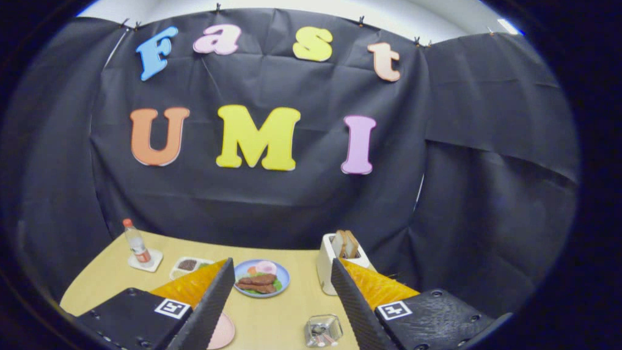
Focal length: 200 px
From the camera, how far is the bottle at pixel (137, 242)?
1. 871 mm 2. 189 mm 3. 406 mm 4. 1868 mm
3
Determine whether the small dish at pixel (188, 265) is located at a distance greater than 400 mm from the camera.
1. No 2. Yes
2
Which of these is closer to the viewer: the surface at (159, 279) or the surface at (185, 294)?
1. the surface at (159, 279) 2. the surface at (185, 294)
2
Let me check the distance from the small dish at pixel (188, 265) to the bottle at pixel (137, 242).
1. 331 mm 2. 213 mm
2
How far would I have to move to get from the surface at (284, 196) to the surface at (200, 237) in a straight line?
1. 273 mm 2. 154 mm 3. 484 mm 4. 87 mm
3
What's the range from the camera to the surface at (284, 196)?
1. 405 mm 2. 856 mm
2
